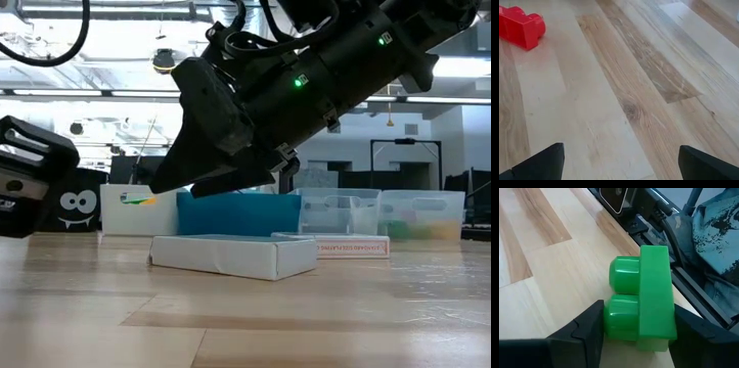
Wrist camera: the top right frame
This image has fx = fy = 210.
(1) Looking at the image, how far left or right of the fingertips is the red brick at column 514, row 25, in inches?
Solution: Looks like 4.3 in left.
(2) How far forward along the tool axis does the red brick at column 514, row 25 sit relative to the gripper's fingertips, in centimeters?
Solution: Approximately 16.0 cm.
